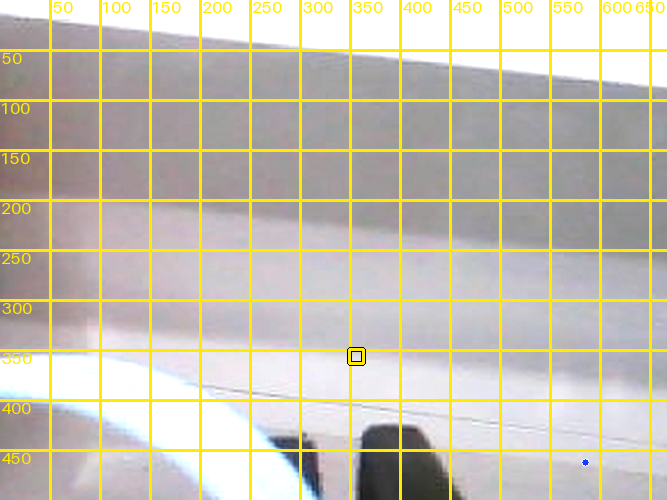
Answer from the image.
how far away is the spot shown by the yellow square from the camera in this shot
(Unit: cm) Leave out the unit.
66.5
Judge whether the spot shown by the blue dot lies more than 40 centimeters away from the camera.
Yep.
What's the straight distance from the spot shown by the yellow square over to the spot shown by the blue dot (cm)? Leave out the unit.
14.6
